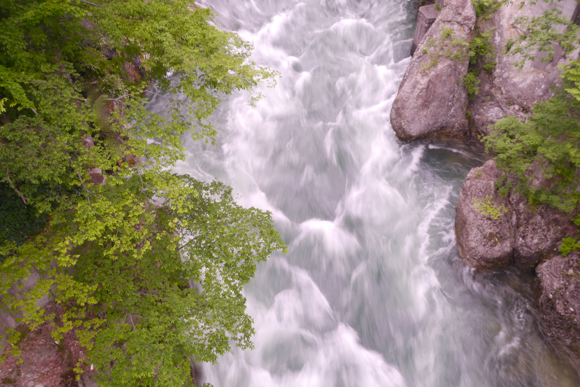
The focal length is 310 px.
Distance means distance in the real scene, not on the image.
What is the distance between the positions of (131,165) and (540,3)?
649 inches

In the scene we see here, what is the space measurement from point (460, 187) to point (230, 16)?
636 inches

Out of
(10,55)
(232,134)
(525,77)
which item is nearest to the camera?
(10,55)

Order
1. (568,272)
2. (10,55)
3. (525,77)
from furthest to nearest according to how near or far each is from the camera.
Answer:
(525,77) → (568,272) → (10,55)

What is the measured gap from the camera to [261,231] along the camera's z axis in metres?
7.94

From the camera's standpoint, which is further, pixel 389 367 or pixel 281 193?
pixel 281 193

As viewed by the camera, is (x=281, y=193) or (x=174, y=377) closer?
(x=174, y=377)

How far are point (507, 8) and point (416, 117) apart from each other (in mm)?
5325

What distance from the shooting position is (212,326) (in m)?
7.32

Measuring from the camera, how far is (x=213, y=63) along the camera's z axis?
8398mm

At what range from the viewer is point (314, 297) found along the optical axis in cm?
1141

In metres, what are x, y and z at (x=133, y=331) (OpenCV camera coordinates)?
(-3.55, 3.15, 7.12)

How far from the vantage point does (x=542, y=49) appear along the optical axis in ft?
34.0

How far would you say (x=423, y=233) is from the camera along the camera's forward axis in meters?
12.2

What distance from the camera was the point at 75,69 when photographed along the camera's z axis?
8258 mm

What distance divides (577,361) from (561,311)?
1.30m

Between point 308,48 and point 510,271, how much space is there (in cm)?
1519

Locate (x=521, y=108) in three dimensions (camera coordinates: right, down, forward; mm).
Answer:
(9068, -3310, 12219)

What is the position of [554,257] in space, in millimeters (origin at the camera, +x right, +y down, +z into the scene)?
(7916, 1905, 9344)

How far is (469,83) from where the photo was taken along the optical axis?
528 inches

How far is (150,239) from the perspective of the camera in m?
8.23

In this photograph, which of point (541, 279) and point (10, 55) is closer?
point (10, 55)

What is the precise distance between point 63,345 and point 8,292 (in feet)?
6.61
